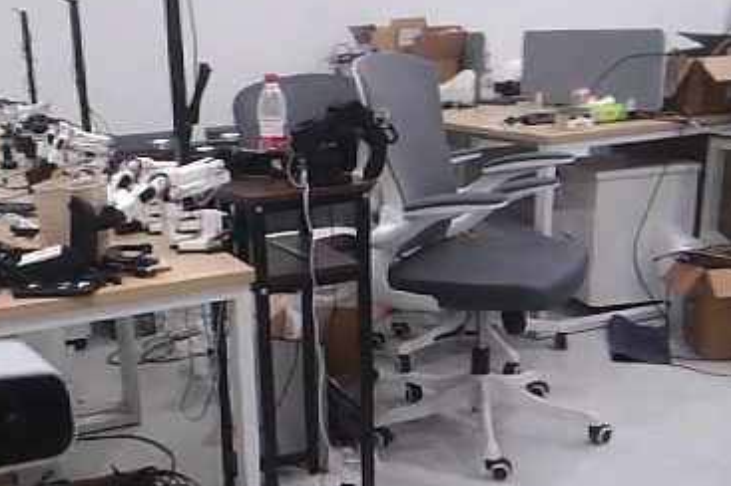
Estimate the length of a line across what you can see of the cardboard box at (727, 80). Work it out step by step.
True size ≈ 18.7 cm
Opposite edges: (727, 56), (727, 112)
Size in the image = 112 − 56 = 56 px
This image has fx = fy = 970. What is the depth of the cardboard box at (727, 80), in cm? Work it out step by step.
Depth = focal length × true size ÷ size in the image = 970 × 18.7 ÷ 56 = 323.9 cm
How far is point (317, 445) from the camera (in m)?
2.590
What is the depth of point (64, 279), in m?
1.818
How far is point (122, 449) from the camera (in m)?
2.851
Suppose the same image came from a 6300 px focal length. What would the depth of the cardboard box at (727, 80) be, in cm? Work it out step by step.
Depth = focal length × true size ÷ size in the image = 6300 × 18.7 ÷ 56 = 2103.8 cm
